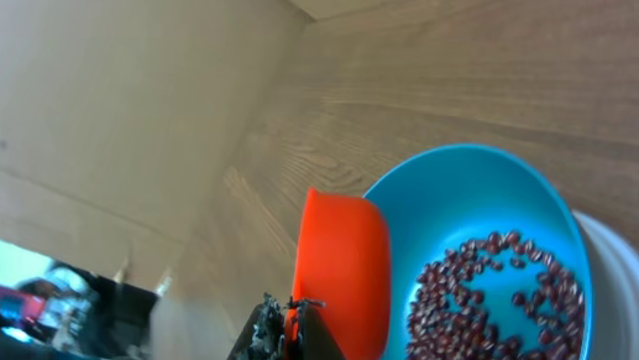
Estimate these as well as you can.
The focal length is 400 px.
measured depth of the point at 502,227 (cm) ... 24.7
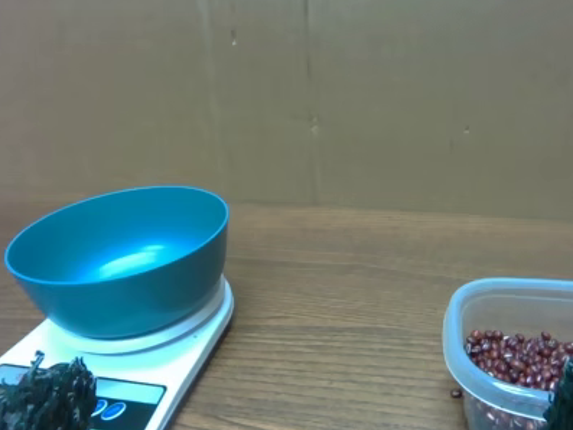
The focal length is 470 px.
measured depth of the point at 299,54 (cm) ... 57.9
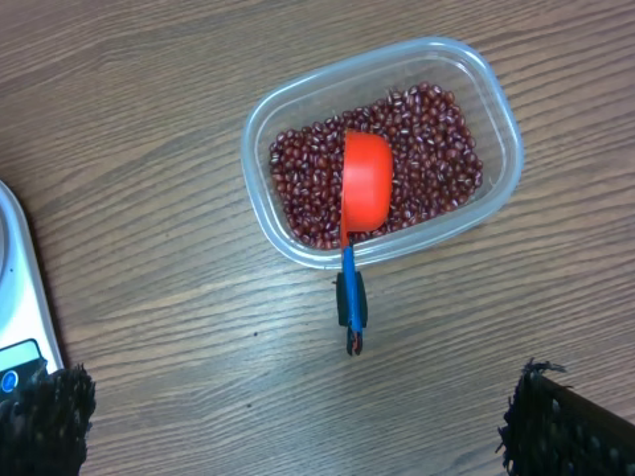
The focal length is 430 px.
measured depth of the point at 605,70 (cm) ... 32.7
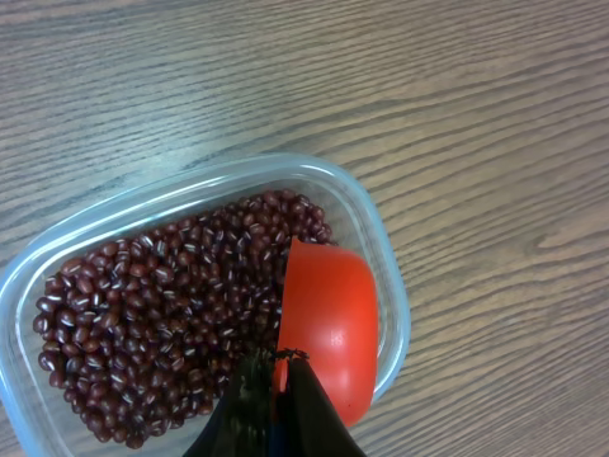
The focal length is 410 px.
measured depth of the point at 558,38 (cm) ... 29.3
